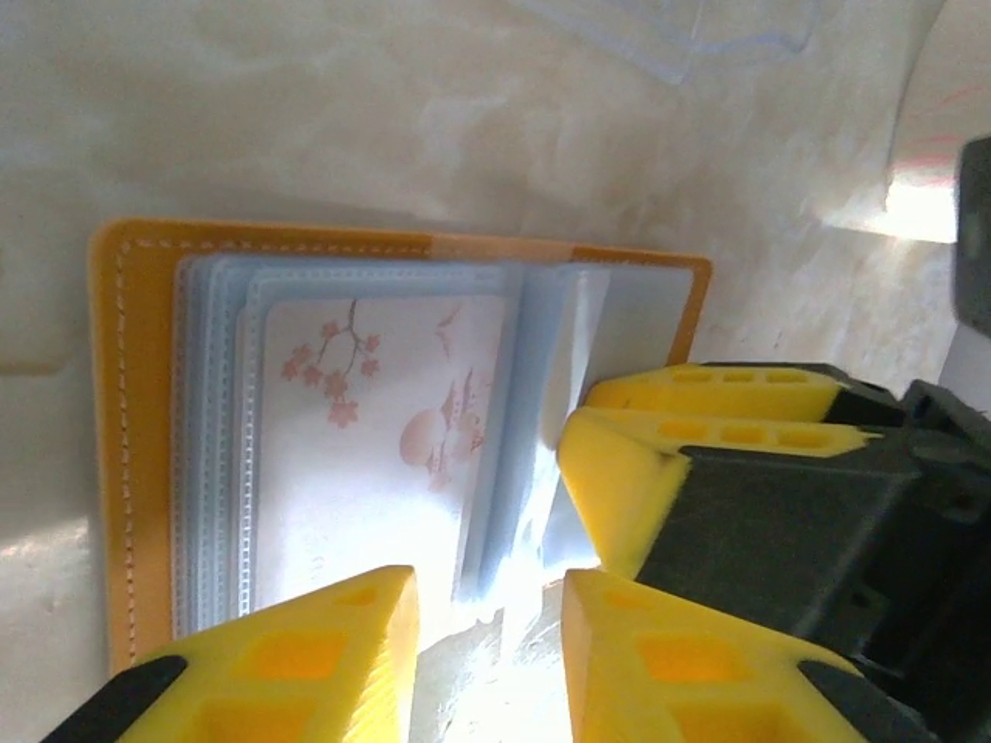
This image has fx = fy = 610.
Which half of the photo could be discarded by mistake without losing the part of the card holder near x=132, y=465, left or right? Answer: Right.
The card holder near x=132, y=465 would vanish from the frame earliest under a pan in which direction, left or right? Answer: Right.
